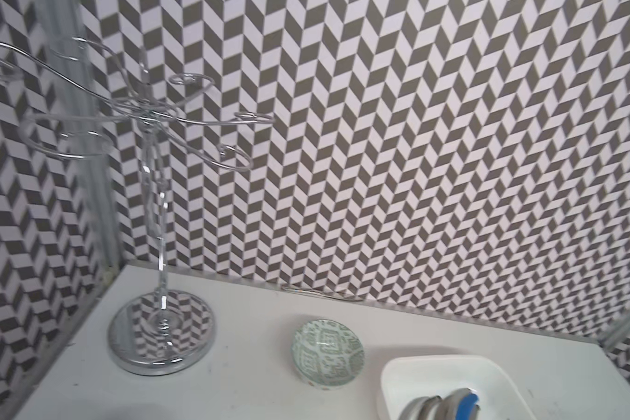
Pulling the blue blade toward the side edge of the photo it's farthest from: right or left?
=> Left
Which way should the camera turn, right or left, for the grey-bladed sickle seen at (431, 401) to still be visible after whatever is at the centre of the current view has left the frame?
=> Right
